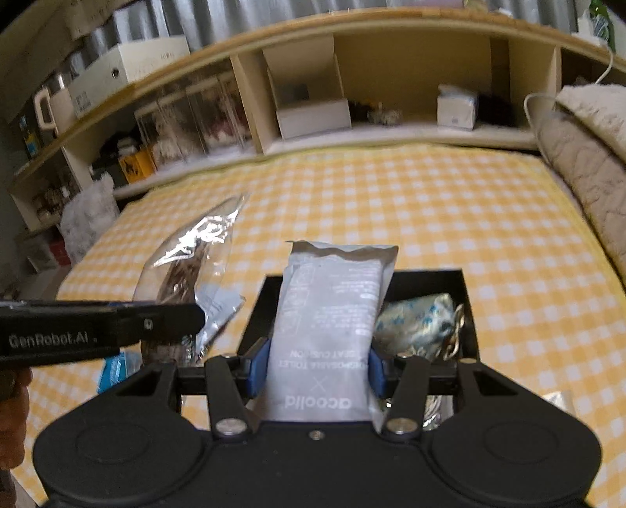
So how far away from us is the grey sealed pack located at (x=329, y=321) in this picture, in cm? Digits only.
13.3
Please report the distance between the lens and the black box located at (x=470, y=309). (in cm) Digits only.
21.9
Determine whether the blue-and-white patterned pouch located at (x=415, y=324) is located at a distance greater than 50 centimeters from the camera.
no
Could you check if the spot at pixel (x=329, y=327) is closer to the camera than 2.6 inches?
no
